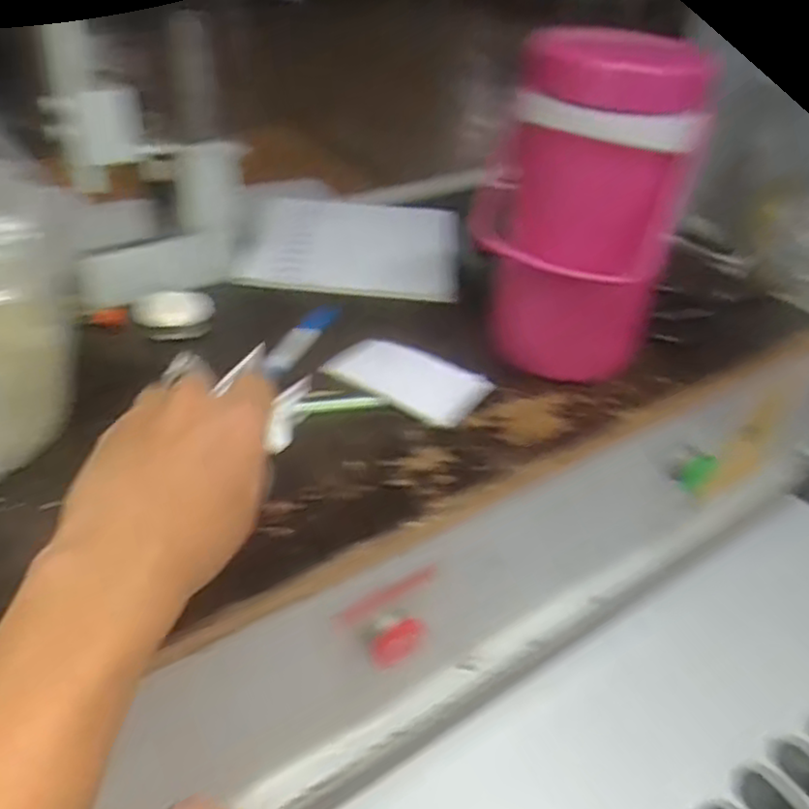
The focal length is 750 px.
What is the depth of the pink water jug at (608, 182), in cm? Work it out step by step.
Endpoints: (638, 32), (527, 372)
Physical size ~ 26.6 cm
Size in pixels = sqrt((638 - 527)**2 + (372 - 32)**2) = 358 px
Distance from the camera = focal length * physical size / size in pixels = 750 * 26.6 / 358 = 55.7 cm
